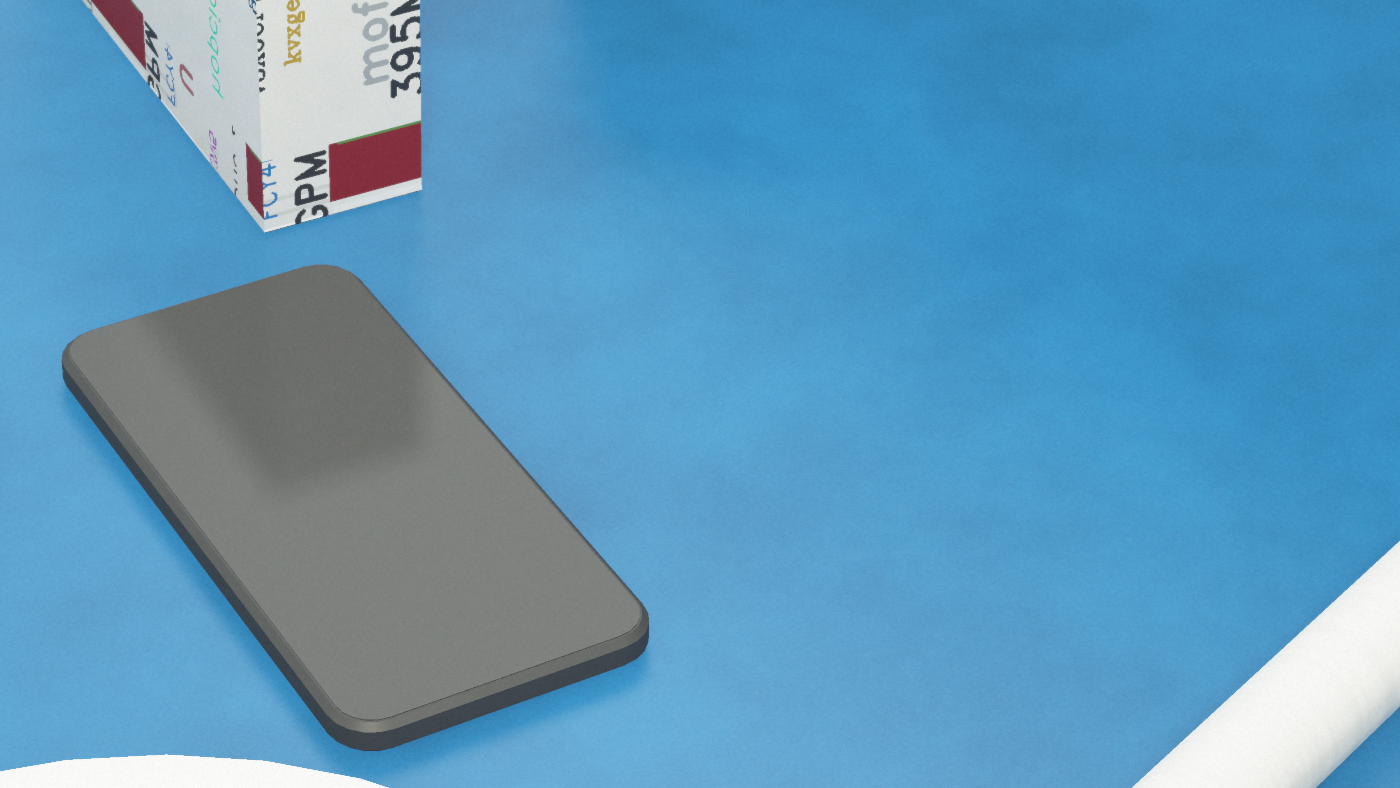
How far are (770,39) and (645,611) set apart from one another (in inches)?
9.46

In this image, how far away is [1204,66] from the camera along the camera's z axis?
1069 mm

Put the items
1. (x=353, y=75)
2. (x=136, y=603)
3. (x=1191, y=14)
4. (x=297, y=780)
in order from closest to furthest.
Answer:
(x=297, y=780) → (x=136, y=603) → (x=353, y=75) → (x=1191, y=14)

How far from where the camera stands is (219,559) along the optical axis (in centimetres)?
88.5

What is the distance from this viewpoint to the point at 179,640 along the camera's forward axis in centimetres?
87.6

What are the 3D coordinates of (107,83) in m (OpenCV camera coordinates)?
(-0.149, -0.078, 1.045)

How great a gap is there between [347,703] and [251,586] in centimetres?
4.3

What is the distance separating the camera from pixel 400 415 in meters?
0.927

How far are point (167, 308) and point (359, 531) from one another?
0.094 metres

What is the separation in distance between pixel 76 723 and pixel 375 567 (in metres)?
0.073

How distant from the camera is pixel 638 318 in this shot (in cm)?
97.3

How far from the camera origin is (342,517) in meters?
0.897

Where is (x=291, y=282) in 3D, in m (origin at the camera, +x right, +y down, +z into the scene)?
(-0.095, -0.026, 0.966)

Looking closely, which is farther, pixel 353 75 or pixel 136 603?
pixel 353 75

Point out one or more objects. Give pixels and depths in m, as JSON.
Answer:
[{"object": "phone", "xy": [353, 506], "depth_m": 0.900}]

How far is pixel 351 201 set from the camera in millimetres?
1002

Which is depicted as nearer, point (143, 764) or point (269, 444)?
point (143, 764)

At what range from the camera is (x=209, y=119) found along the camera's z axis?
39.70 inches
